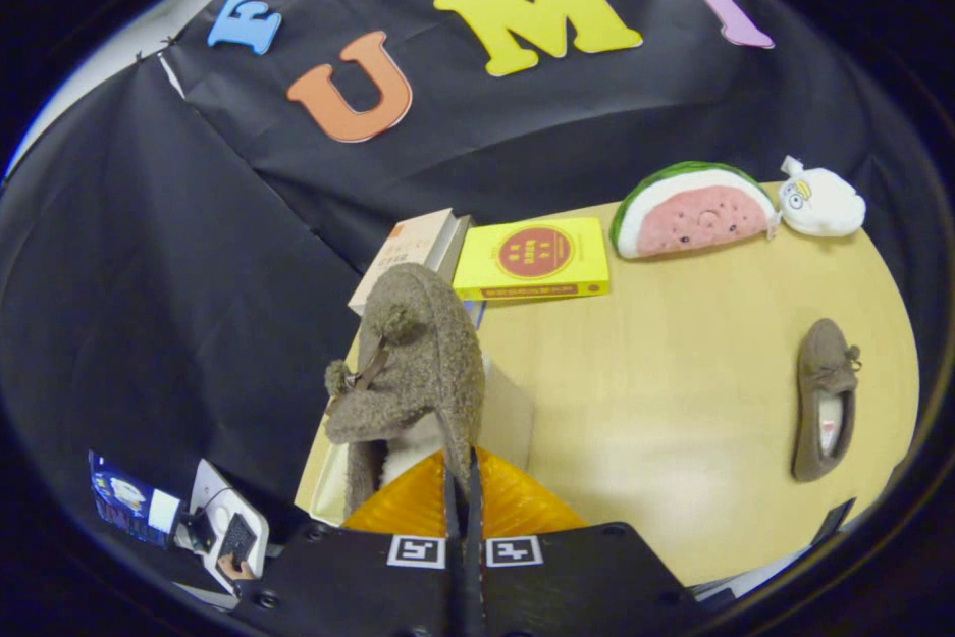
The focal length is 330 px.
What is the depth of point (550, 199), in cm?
78.3
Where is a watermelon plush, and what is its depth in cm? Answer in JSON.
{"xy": [696, 208], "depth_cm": 39.9}
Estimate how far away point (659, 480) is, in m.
0.279
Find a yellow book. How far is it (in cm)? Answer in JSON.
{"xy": [538, 259], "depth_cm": 54.8}
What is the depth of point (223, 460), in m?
0.707
